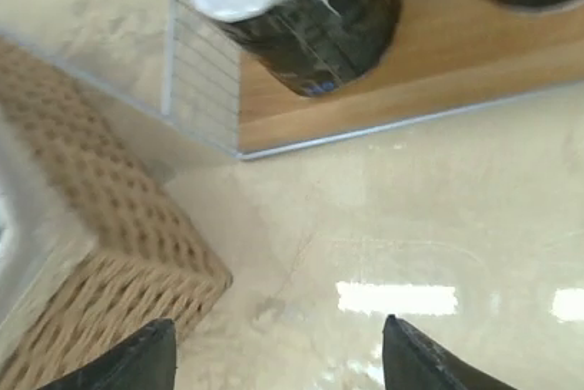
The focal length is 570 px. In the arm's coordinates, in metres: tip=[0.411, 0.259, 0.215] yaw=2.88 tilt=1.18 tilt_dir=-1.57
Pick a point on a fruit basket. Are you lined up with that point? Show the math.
Fruit basket: pixel (96, 255)
Spot straight below the gripper: (472, 361)
Error right in the image ≈ -0.161 m
Error up in the image ≈ 0.054 m
Image right, in the arm's axes = (cos(yaw), sin(yaw)) = (cos(2.88), sin(2.88)) = (-0.966, 0.259)
Image up, in the arm's axes = (-sin(yaw), cos(yaw)) = (-0.259, -0.966)
Move = error right × image right + error up × image up = -0.161 × (-0.966, 0.259) + 0.054 × (-0.259, -0.966) = (0.142, -0.094) m
New position = tip + move = (0.411, 0.259) + (0.142, -0.094) = (0.553, 0.165) m
Length of the move = √(0.142² + (-0.094)²) = 0.170 m
Lined up (within 0.02 m)? 0.170 ≥ 0.02, so no
